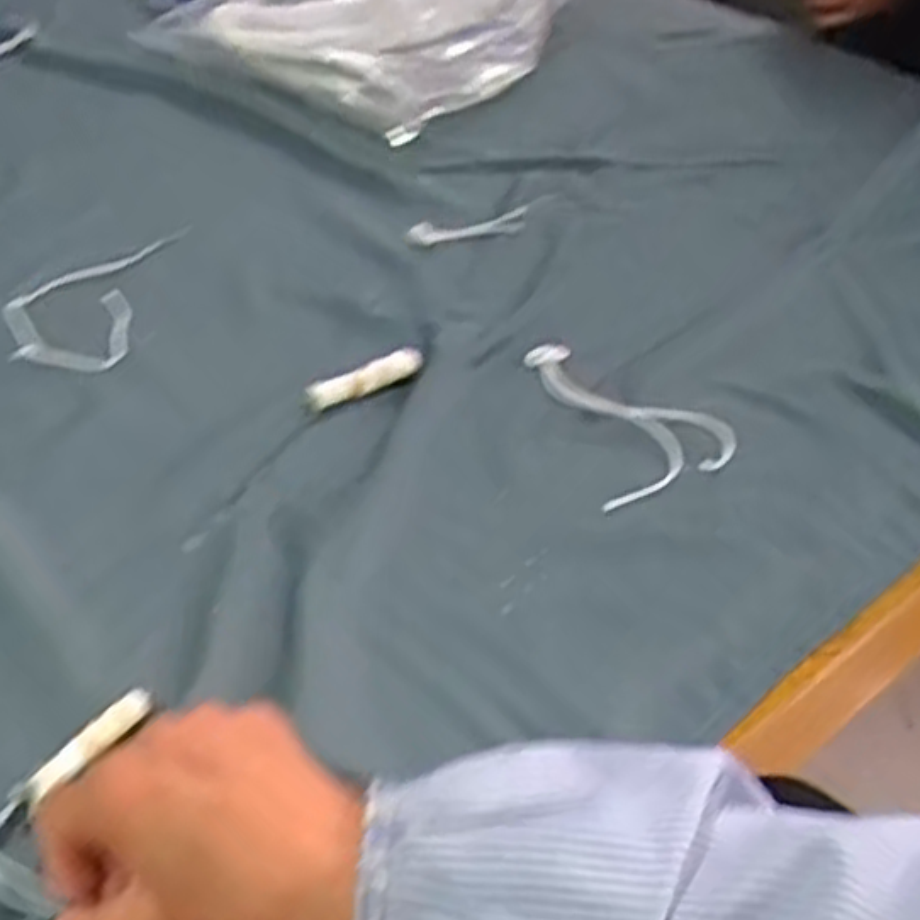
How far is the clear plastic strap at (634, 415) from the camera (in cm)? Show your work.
Endpoints: (550, 343), (635, 503)
Actual size: about 10.5 cm
Apparent size = sqrt((635 - 550)^2 + (503 - 343)^2) = 181 px
Focal length: about 1130 px
Distance = focal length * actual size / apparent size = 1130 * 10.5 / 181 = 65.6 cm
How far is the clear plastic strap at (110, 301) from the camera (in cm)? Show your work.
Endpoints: (6, 302), (176, 241)
Actual size: about 11.5 cm
Apparent size = sqrt((176 - 6)^2 + (302 - 241)^2) = 181 px
Distance = focal length * actual size / apparent size = 1130 * 11.5 / 181 = 71.8 cm
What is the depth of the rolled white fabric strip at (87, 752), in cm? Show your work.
Endpoints: (21, 800), (151, 695)
Actual size: about 7.0 cm
Apparent size = sqrt((151 - 21)^2 + (800 - 695)^2) = 167 px
Distance = focal length * actual size / apparent size = 1130 * 7.0 / 167 = 47.4 cm
